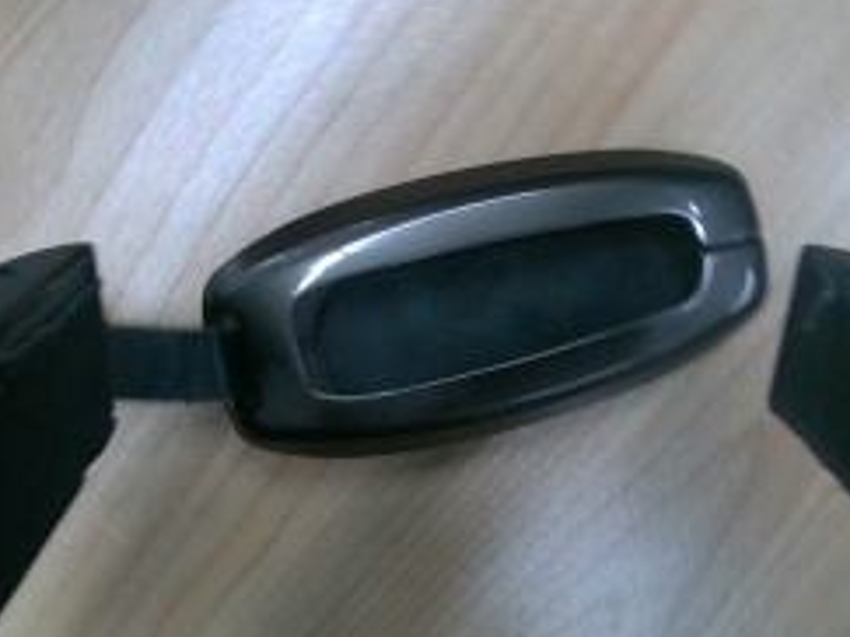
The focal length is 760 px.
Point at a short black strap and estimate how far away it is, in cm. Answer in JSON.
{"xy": [166, 362], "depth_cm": 11.7}
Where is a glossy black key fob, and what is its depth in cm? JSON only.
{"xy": [491, 292], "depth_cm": 12.1}
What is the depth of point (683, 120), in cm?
13.6
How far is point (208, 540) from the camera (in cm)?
13.5
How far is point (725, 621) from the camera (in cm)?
13.9
